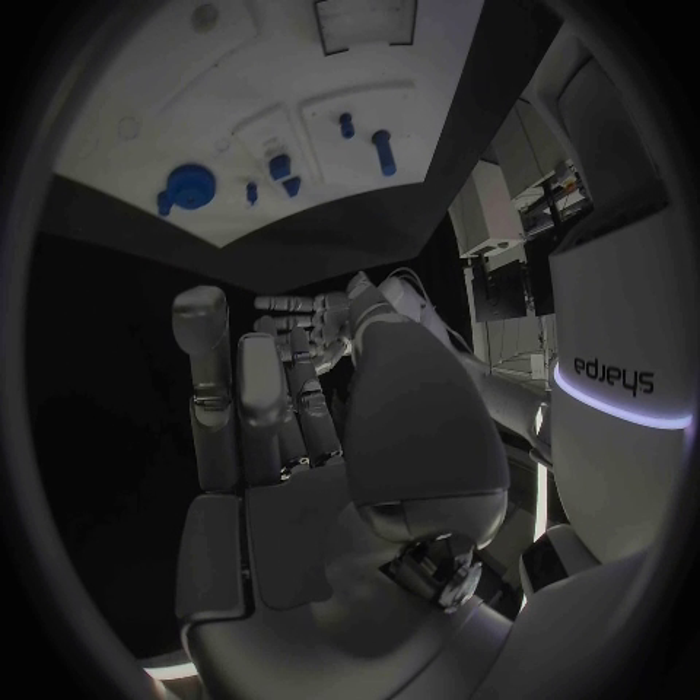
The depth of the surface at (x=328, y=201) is twenty-nine centimetres.
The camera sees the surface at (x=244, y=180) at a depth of nineteen centimetres.
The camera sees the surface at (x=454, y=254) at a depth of one hundred twenty-seven centimetres.
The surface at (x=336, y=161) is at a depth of twenty centimetres.
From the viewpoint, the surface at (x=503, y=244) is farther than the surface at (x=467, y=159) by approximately ninety-four centimetres.
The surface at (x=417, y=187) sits twenty-nine centimetres from the camera.
